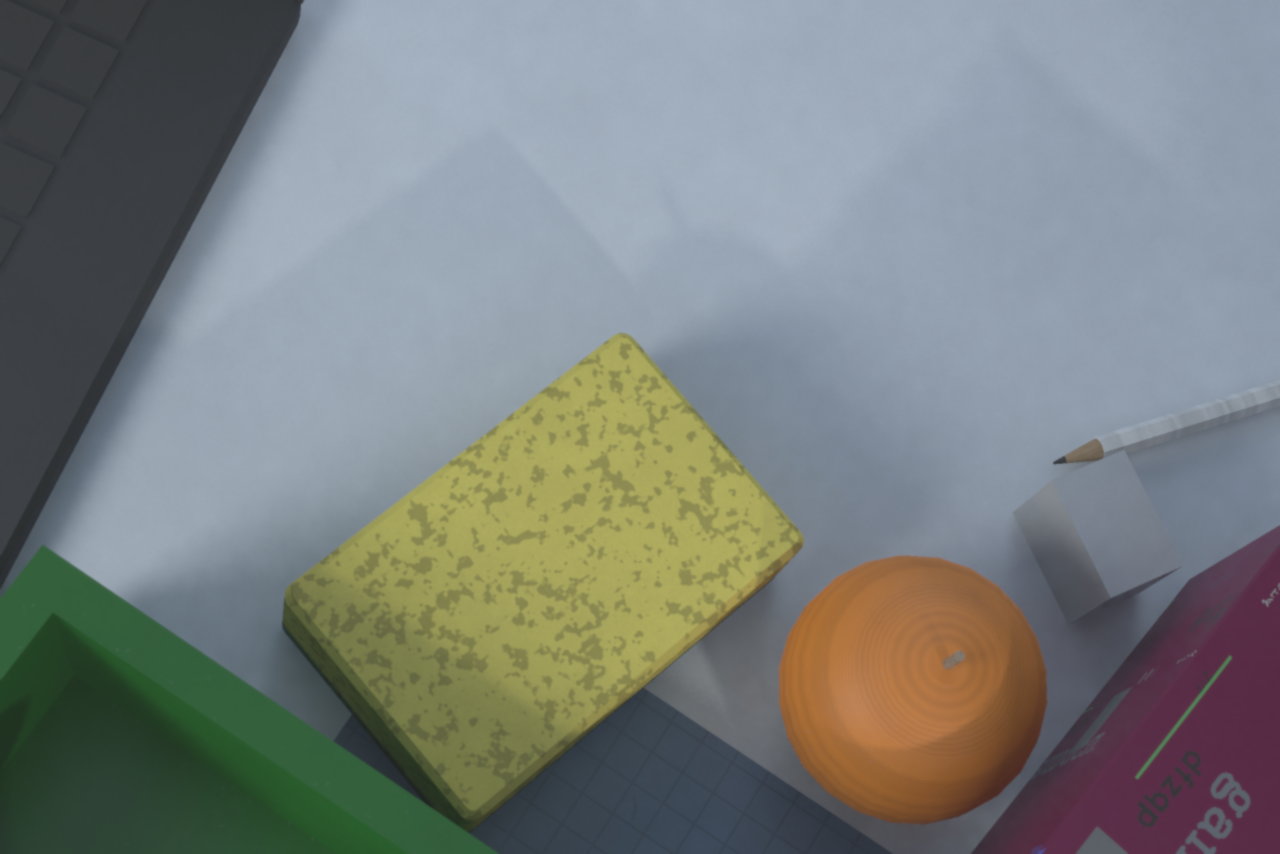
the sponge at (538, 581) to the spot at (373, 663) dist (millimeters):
46
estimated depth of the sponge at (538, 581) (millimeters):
577
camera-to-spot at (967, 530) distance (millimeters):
638
